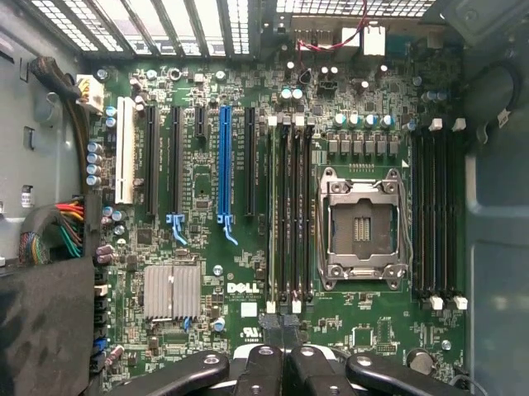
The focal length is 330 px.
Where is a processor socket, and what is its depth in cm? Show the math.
Location: (364, 223)
Opposite edges: (362, 179), (362, 279)
Size in the image = 279 − 179 = 100 px
True size ≈ 8.4 cm
Depth = focal length × true size ÷ size in the image = 330 × 8.4 ÷ 100 = 27.7 cm
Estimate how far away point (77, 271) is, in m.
0.23
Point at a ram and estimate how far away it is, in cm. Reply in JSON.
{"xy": [273, 205], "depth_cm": 27.2}
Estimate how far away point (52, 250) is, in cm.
24.1
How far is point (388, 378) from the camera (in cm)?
8.2
